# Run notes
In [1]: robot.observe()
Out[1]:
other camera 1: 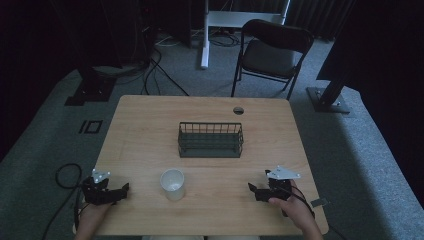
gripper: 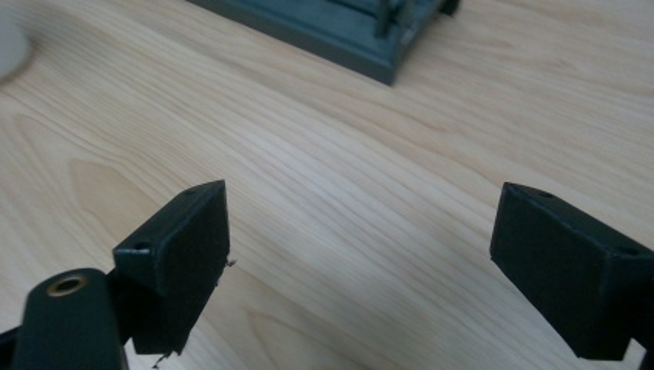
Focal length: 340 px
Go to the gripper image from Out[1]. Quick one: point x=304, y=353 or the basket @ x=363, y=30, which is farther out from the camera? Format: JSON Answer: {"value": "basket @ x=363, y=30"}
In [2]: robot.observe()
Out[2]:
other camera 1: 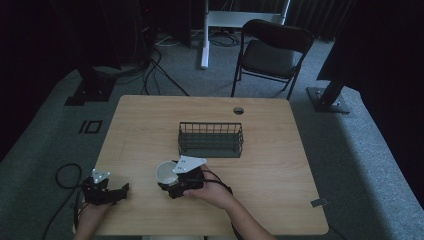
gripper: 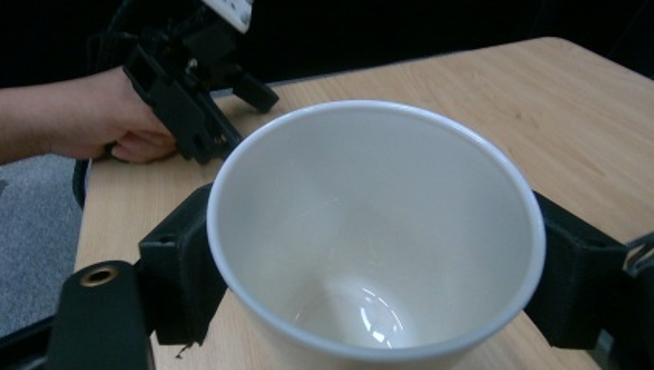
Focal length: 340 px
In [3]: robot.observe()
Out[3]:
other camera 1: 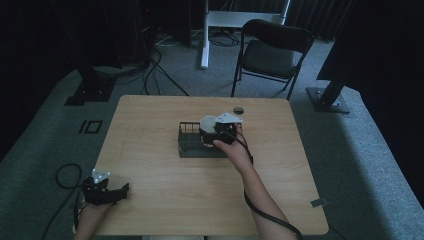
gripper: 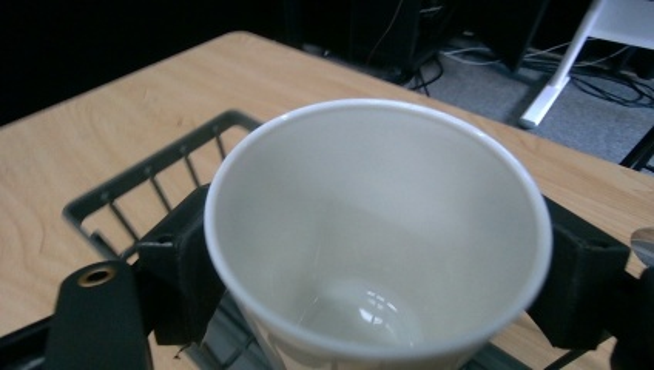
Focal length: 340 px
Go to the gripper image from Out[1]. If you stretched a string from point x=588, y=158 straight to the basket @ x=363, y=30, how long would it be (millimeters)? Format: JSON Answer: {"value_mm": 139}
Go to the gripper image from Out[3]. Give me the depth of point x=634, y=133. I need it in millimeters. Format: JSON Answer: {"value_mm": 1328}
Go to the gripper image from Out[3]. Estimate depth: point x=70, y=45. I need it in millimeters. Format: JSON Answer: {"value_mm": 860}
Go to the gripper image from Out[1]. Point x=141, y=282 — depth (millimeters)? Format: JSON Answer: {"value_mm": 62}
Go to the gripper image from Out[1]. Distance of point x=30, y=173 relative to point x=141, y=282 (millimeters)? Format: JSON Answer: {"value_mm": 160}
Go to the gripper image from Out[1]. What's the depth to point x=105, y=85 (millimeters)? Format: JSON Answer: {"value_mm": 207}
